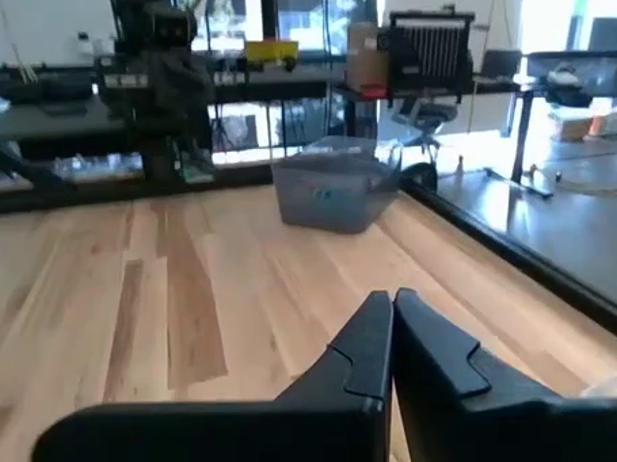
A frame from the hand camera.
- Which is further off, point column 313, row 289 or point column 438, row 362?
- Farther: point column 313, row 289
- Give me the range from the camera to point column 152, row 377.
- About 34.9 cm from the camera.
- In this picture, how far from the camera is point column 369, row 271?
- Looks like 48.1 cm.
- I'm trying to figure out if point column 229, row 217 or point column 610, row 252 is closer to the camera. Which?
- I'd say point column 229, row 217.
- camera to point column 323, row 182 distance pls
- It's 55.5 cm away.
